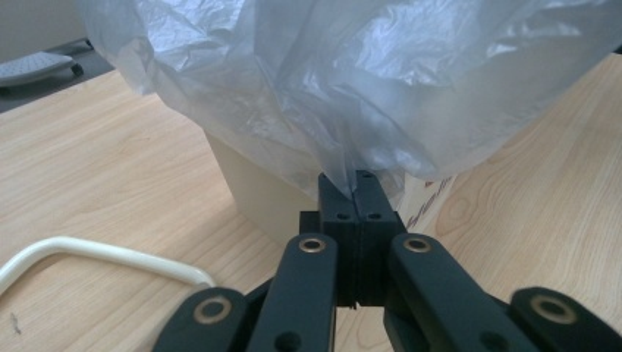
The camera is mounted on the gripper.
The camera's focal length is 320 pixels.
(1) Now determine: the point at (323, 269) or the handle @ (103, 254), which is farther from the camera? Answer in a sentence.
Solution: Ranking the point at (323, 269) and the handle @ (103, 254) by depth, the farther comes out as the handle @ (103, 254).
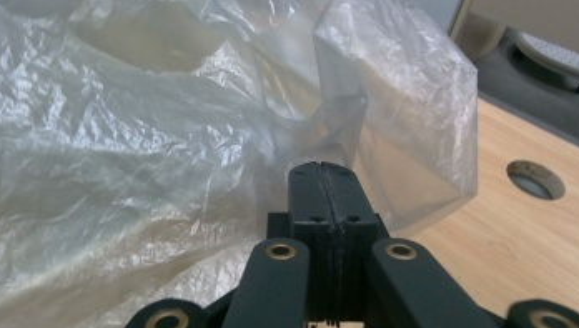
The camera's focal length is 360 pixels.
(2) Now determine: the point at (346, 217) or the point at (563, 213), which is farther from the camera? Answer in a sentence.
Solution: Ranking the point at (346, 217) and the point at (563, 213) by depth, the farther comes out as the point at (563, 213).
